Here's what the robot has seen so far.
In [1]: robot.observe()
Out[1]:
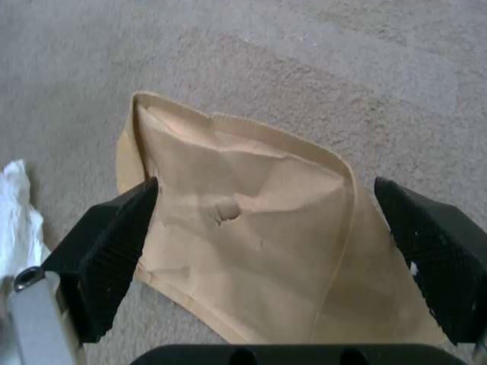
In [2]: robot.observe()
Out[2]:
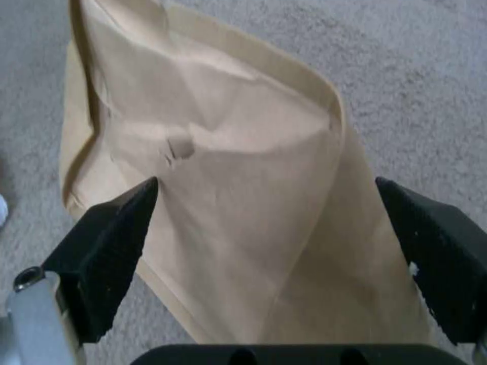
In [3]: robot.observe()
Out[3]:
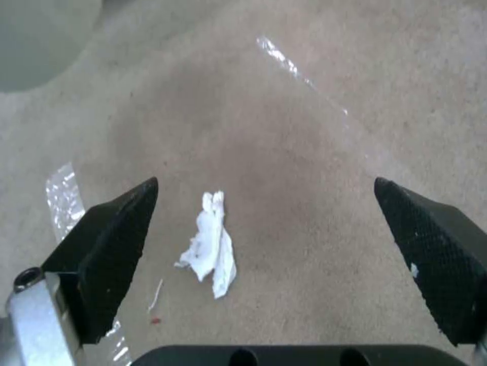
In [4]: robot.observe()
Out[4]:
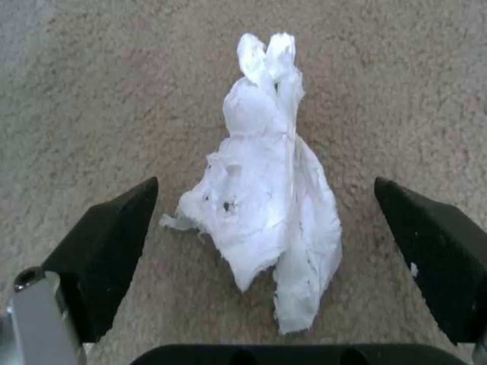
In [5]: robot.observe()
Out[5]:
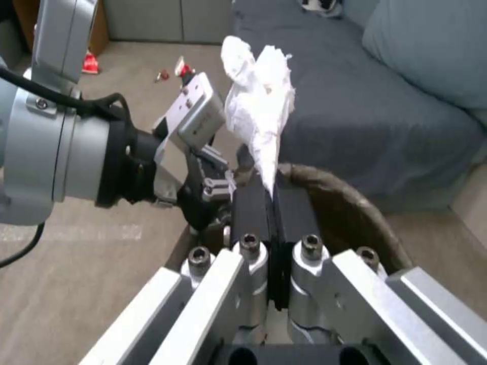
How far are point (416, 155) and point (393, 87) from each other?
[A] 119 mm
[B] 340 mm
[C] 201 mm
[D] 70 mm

C

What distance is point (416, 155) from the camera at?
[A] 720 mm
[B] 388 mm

A

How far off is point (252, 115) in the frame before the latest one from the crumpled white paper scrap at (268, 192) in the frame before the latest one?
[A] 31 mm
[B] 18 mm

A

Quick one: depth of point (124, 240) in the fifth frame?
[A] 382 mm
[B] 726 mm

B

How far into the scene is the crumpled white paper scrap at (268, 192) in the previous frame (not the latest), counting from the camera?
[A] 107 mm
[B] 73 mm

A

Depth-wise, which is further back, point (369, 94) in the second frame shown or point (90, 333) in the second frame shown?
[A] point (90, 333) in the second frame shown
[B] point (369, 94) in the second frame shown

B

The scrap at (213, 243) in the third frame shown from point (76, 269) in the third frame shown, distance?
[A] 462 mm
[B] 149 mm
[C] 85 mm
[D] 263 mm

D

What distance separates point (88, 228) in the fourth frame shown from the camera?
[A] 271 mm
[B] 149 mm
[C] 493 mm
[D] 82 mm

D

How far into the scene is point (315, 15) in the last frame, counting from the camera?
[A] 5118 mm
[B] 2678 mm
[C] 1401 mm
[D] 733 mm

C

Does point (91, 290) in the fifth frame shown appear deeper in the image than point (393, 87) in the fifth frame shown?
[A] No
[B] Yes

A

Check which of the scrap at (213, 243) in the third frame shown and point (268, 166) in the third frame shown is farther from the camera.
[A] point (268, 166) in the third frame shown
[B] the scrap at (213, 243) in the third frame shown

A

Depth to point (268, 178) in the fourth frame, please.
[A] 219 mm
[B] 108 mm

B

